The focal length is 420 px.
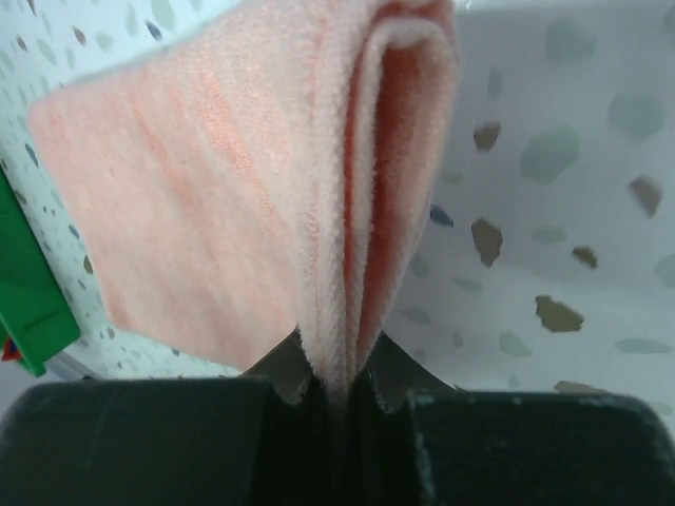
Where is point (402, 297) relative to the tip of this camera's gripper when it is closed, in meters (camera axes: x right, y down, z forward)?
(0.029, 0.001, 0.054)

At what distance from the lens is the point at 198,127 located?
178 mm

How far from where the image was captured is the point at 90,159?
0.905ft

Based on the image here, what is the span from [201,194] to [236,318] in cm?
8.8

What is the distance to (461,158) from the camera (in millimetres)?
158

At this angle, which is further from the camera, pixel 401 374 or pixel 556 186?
pixel 556 186

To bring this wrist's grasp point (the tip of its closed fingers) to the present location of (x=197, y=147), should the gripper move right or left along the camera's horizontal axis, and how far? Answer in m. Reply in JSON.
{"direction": "left", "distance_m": 0.065}

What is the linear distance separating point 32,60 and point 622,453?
38.8cm

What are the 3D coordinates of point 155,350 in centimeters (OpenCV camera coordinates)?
(-18.6, 8.9, 40.3)

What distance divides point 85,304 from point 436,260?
42.7 centimetres

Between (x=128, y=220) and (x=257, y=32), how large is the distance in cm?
19.0

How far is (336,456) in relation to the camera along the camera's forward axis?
8.5 cm

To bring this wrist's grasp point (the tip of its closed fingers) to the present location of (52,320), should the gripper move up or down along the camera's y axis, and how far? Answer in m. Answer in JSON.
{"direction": "down", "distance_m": 0.053}

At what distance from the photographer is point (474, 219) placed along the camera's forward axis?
6.53 inches

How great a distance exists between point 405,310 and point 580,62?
125 mm

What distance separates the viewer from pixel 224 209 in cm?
19.5

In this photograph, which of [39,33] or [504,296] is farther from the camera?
[39,33]

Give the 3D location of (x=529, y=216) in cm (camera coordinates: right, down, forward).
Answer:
(6.8, -1.6, 15.3)

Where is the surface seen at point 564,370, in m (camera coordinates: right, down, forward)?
(0.092, 0.047, 0.173)

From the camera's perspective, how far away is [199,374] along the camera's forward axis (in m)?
0.371

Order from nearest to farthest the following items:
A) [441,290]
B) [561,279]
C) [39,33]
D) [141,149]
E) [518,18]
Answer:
[518,18], [561,279], [441,290], [141,149], [39,33]

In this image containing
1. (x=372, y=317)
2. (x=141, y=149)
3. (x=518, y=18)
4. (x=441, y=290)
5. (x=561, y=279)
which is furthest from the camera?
(x=141, y=149)

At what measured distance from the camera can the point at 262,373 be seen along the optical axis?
0.081m

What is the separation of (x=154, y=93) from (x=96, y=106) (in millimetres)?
83

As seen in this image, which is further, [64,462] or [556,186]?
[556,186]

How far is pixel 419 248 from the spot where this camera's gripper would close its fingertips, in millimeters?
55

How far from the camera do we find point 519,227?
157 millimetres
